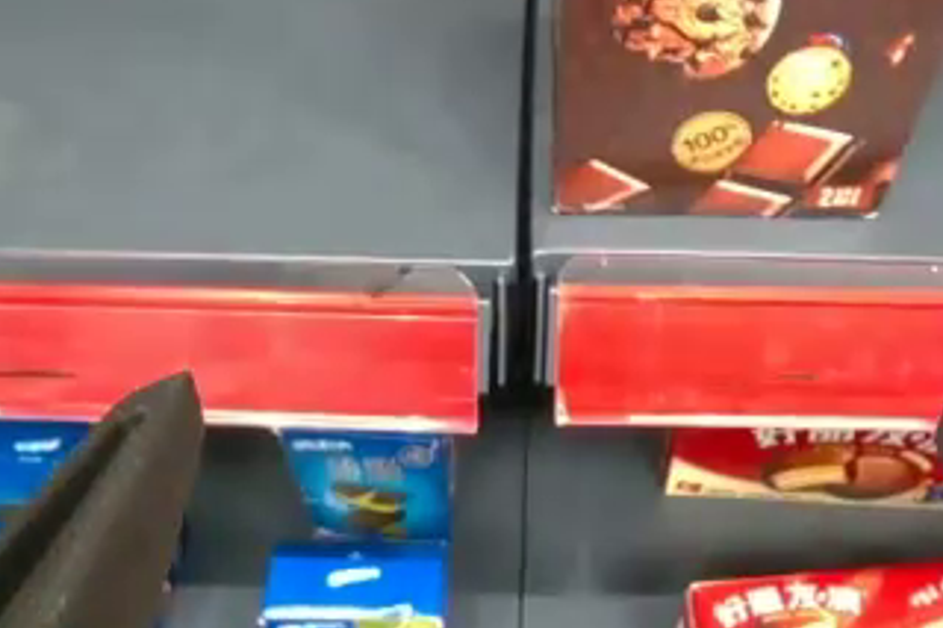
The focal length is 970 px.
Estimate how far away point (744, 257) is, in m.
0.26
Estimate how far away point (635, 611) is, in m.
0.64
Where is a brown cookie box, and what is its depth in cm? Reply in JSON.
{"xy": [767, 57], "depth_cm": 22.7}
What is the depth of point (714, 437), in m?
0.64
